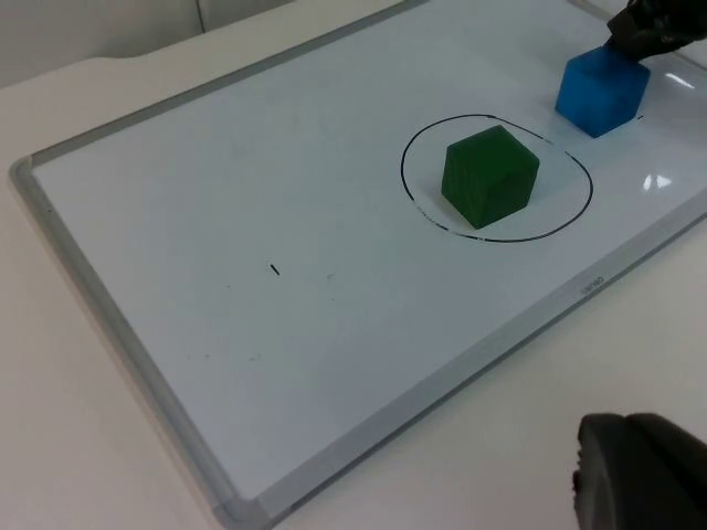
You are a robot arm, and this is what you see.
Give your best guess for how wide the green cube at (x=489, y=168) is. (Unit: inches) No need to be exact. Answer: Maybe 3 inches.
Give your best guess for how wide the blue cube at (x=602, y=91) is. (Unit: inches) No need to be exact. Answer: Maybe 3 inches.
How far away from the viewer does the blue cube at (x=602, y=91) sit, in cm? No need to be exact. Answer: About 56 centimetres from the camera.
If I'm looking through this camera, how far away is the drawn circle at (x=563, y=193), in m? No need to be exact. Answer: 0.54 metres, roughly.
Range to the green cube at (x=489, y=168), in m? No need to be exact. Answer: I'd estimate 0.49 metres.
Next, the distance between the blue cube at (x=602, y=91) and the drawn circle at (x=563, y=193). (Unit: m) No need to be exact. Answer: Estimated: 0.09 metres.
